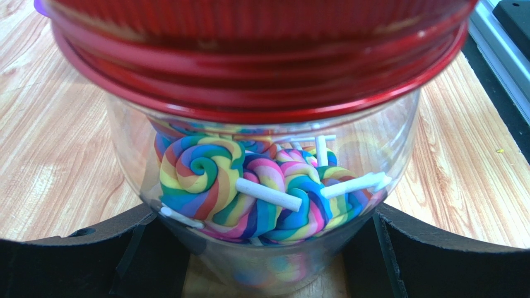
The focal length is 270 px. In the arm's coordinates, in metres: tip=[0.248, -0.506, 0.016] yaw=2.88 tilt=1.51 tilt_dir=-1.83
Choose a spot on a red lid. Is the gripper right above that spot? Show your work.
Red lid: at (229, 61)
Spot straight below the gripper: (267, 190)
Error right in the image ≈ -0.004 m
Error up in the image ≈ -0.029 m, ignoring height (the point only appears above the landing spot because of the viewpoint)
Image right, in the arm's axes = (cos(yaw), sin(yaw)) = (cos(2.88), sin(2.88)) = (-0.966, 0.259)
Image up, in the arm's axes = (-sin(yaw), cos(yaw)) = (-0.259, -0.966)
Move = error right × image right + error up × image up = -0.004 × (-0.966, 0.259) + (-0.029) × (-0.259, -0.966) = (0.011, 0.027) m
Target = tip + move = (0.248, -0.506) + (0.011, 0.027) = (0.259, -0.479) m
Distance to move = √(0.011² + 0.027²) = 0.029 m
Lined up (within 0.02 m)? 0.029 ≥ 0.02, so no
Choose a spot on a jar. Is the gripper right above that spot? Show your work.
Jar: at (263, 120)
Spot straight below the gripper: (267, 190)
Error right in the image ≈ 0.003 m
Error up in the image ≈ -0.034 m, ignoring height (the point only appears above the landing spot because of the viewpoint)
Image right, in the arm's axes = (cos(yaw), sin(yaw)) = (cos(2.88), sin(2.88)) = (-0.966, 0.259)
Image up, in the arm's axes = (-sin(yaw), cos(yaw)) = (-0.259, -0.966)
Move = error right × image right + error up × image up = 0.003 × (-0.966, 0.259) + (-0.034) × (-0.259, -0.966) = (0.006, 0.034) m
Target = tip + move = (0.248, -0.506) + (0.006, 0.034) = (0.254, -0.472) m
Distance to move = √(0.006² + 0.034²) = 0.035 m
Lined up (within 0.02 m)? 0.035 ≥ 0.02, so no
